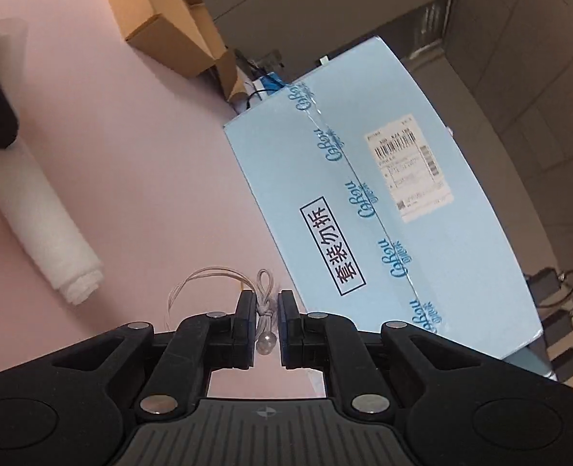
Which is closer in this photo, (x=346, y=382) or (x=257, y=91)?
(x=346, y=382)

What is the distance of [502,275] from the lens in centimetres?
39.7

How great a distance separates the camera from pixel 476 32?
2.785 meters

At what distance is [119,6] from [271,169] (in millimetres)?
302

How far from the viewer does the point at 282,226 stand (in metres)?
0.492

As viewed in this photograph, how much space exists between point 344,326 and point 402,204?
1.237ft

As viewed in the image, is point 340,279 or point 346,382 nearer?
point 346,382

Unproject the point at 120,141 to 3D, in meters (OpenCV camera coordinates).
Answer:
(-0.129, -0.070, 0.254)

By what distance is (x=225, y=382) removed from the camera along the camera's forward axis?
0.765ft

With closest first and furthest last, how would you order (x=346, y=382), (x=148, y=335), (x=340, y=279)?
(x=346, y=382) < (x=148, y=335) < (x=340, y=279)

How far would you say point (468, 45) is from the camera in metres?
3.113

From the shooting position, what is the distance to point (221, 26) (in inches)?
80.22

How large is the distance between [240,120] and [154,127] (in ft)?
0.727

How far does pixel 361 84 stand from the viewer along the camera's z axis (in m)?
0.466

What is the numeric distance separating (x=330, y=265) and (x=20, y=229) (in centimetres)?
38.6

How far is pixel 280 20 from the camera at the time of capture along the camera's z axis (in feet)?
7.330

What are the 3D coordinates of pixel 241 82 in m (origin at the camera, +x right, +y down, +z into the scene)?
(-0.082, -0.282, 0.632)

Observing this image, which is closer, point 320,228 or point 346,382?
point 346,382

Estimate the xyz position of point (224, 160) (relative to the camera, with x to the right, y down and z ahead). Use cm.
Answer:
(-8.0, -9.4, 45.8)

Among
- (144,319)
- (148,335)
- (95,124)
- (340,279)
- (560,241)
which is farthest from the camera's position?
(560,241)

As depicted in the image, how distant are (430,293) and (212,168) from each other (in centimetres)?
30.8

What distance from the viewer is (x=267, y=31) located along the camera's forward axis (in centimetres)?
230.2

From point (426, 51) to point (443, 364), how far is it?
4.609 m
